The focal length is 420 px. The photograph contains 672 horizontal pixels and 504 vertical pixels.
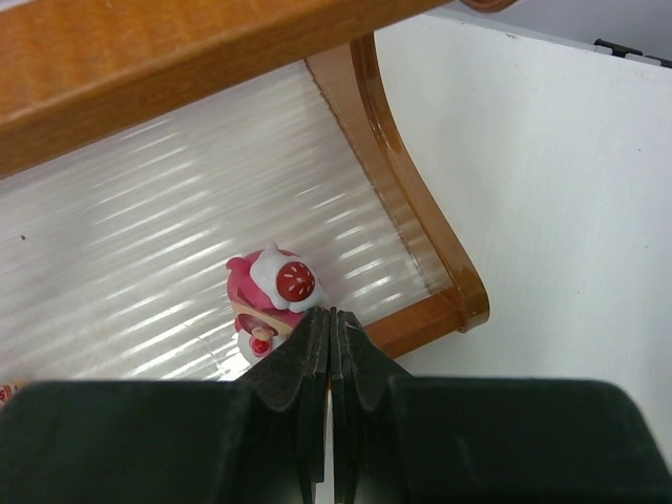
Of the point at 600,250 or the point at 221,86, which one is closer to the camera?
the point at 221,86

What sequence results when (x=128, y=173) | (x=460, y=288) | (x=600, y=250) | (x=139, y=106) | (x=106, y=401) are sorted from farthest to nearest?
(x=128, y=173)
(x=600, y=250)
(x=460, y=288)
(x=139, y=106)
(x=106, y=401)

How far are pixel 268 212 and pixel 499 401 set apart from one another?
0.611ft

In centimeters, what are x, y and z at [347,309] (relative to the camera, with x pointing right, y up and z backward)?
(0.6, -2.7, -19.3)

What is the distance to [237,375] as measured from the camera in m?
0.184

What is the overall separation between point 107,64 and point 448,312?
144mm

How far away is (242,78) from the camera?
62mm

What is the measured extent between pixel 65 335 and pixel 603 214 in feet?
0.881

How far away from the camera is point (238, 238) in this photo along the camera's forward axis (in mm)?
208

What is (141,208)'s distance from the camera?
0.705 feet

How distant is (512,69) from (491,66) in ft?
0.040

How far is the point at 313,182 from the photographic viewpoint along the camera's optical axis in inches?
8.56

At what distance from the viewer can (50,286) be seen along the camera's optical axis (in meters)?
0.203

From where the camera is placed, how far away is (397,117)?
23.2cm

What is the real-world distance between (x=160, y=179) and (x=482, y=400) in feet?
0.719

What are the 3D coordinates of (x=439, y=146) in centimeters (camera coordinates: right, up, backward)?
(5.7, 5.7, -22.4)

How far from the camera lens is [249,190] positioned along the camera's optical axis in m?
0.217

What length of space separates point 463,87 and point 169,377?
0.718ft

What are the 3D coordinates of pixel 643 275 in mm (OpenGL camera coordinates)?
(146, -12, -193)

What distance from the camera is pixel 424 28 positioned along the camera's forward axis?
25.6cm

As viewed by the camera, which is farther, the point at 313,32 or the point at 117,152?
the point at 117,152

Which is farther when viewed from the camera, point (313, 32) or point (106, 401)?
point (313, 32)

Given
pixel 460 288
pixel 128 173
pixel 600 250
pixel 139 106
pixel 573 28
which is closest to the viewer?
pixel 139 106
